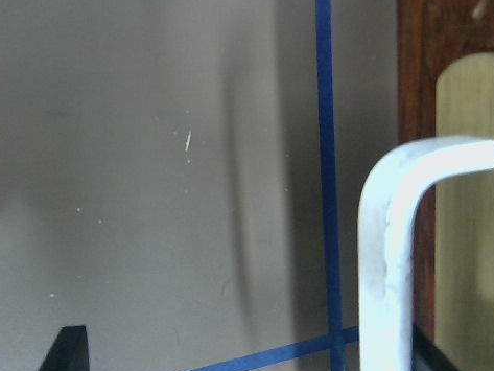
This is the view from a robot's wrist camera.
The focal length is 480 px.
To aim at the bent metal handle, where should the TCP go, across and up or down?
Answer:
right 1.9 inches and up 2.3 inches
What depth would a depth sensor at the camera report for the bent metal handle?
Answer:
5.1 inches
